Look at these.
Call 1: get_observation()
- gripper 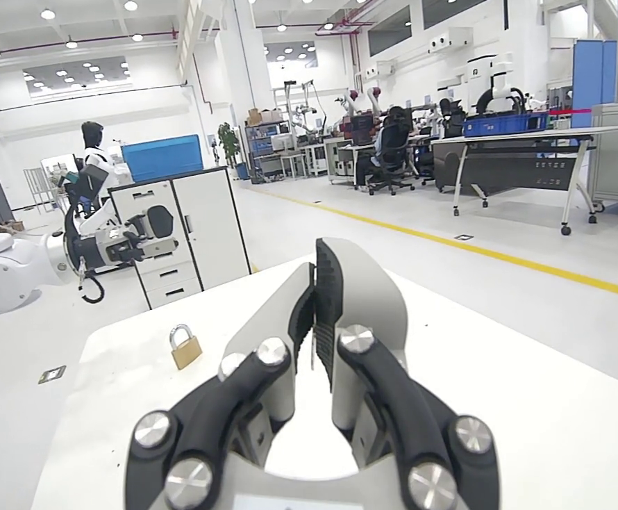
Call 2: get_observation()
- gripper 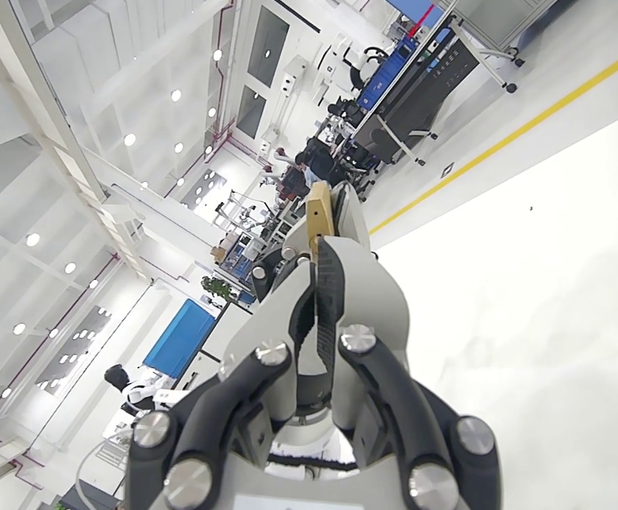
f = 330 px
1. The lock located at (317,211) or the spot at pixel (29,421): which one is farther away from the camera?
the spot at pixel (29,421)
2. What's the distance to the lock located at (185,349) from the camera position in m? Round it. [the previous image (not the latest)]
~0.51 m
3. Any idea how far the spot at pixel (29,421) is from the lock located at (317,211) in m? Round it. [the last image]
~8.65 m
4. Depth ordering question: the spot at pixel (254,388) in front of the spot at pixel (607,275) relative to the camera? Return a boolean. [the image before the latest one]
true
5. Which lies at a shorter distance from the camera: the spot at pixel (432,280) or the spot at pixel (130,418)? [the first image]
the spot at pixel (130,418)
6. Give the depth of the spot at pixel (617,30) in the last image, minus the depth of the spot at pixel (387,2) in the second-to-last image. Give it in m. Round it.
-4.48 m
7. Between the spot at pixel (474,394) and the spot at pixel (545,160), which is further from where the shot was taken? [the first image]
the spot at pixel (545,160)
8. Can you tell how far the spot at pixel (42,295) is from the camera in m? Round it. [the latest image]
~5.71 m
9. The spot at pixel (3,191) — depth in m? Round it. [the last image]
~4.12 m
